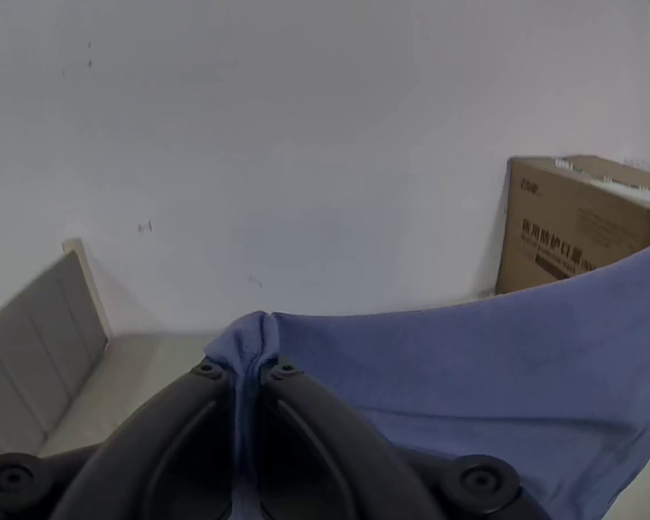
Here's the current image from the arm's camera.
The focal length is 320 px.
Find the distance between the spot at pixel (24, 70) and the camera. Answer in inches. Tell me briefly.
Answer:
Roughly 23.2 inches.
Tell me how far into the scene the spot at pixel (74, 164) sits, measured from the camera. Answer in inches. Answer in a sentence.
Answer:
It's about 30.4 inches away.
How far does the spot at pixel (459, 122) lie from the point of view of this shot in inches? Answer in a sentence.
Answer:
It's roughly 36.7 inches from the lens.
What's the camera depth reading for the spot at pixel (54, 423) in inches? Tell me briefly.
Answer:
Roughly 24.0 inches.
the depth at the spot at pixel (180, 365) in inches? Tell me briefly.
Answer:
About 35.4 inches.
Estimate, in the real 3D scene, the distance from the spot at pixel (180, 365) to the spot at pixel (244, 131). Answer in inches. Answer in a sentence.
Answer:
It comes to 28.8 inches.
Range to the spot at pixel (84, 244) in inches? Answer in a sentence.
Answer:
That's 35.0 inches.
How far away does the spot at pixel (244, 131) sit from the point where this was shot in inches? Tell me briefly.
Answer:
About 33.0 inches.
